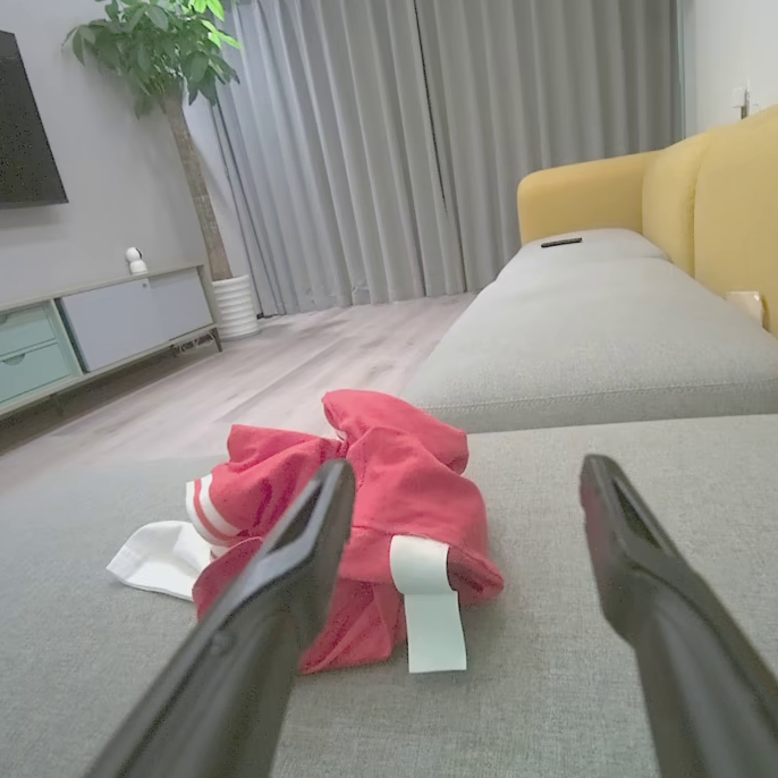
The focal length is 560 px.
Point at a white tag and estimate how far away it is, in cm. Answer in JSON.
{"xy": [416, 554], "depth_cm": 23.2}
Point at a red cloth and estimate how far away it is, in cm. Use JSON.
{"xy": [406, 451], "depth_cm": 25.3}
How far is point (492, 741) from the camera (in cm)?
21.8
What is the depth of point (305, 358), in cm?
271.3
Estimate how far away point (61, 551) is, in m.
0.414
